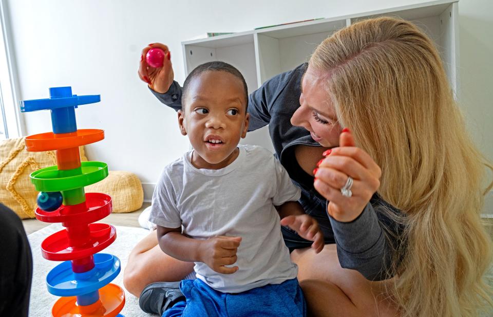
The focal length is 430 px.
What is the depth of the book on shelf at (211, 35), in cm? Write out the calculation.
Edges: (190, 39), (234, 32)
Actual span ~ 21.1 cm
Span in pixels = sqrt((234 - 190)**2 + (39 - 32)**2) = 45 px
Distance from the camera = focal length * actual span / span in pixels = 430 * 21.1 / 45 = 201.6 cm
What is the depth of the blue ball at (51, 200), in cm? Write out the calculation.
Edges: (36, 201), (62, 201)
Actual span ~ 5.2 cm
Span in pixels = 62 - 36 = 26 px
Distance from the camera = focal length * actual span / span in pixels = 430 * 5.2 / 26 = 86.0 cm
